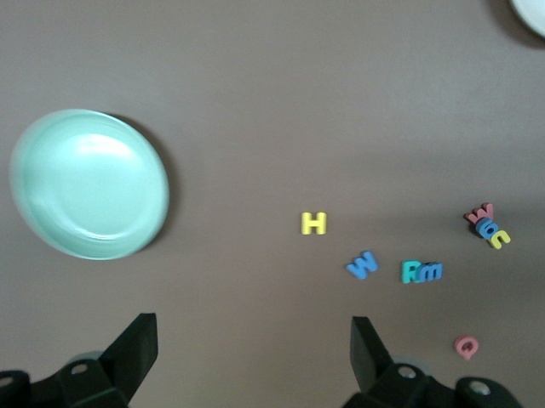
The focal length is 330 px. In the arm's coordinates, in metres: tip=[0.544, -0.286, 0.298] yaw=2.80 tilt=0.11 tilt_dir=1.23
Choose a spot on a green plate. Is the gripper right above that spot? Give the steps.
Green plate: pixel (89, 183)
Spot straight below the gripper: (267, 209)
Error right in the picture ≈ -0.242 m
Error up in the picture ≈ 0.044 m
Picture right, in the arm's axes = (cos(yaw), sin(yaw)) = (cos(2.80), sin(2.80)) = (-0.942, 0.335)
Picture up, in the arm's axes = (-sin(yaw), cos(yaw)) = (-0.335, -0.942)
Move = error right · picture right + error up · picture up = -0.242 · (-0.942, 0.335) + 0.044 · (-0.335, -0.942) = (0.213, -0.123) m
Target = tip + move = (0.544, -0.286) + (0.213, -0.123) = (0.757, -0.409) m
Length of the move = √(0.213² + (-0.123)²) = 0.246 m
Lined up (within 0.02 m)? 0.246 ≥ 0.02, so no
